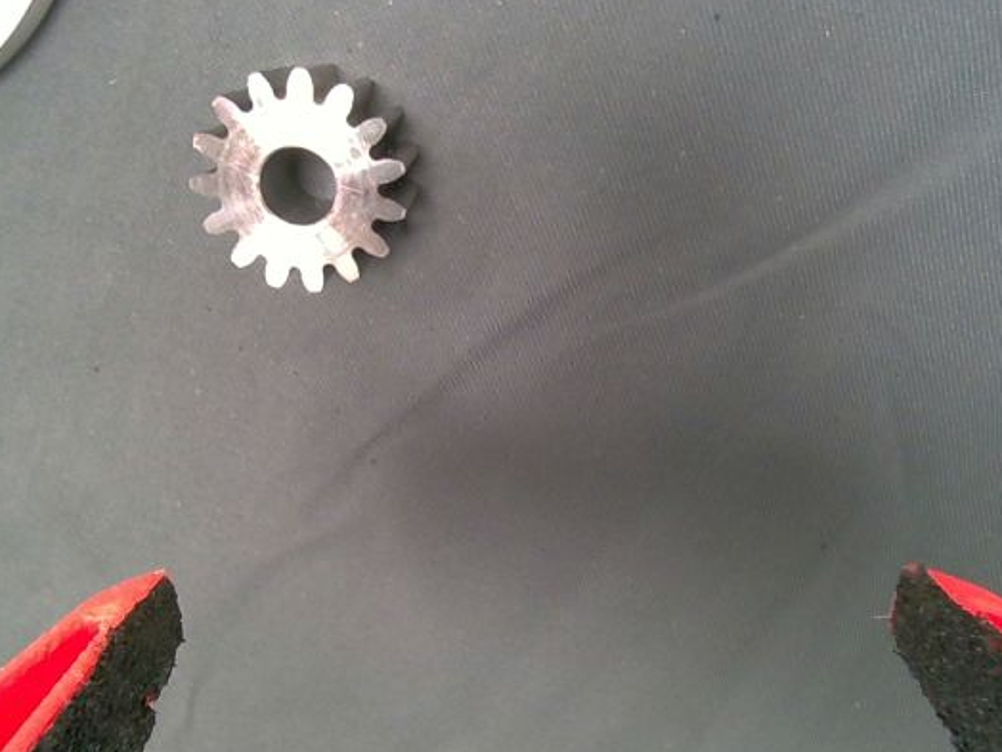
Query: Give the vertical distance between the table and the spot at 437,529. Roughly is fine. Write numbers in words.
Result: zero millimetres
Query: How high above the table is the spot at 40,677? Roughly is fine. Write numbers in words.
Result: one hundred thirteen millimetres
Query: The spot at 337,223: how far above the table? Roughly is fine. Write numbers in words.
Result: twenty-four millimetres
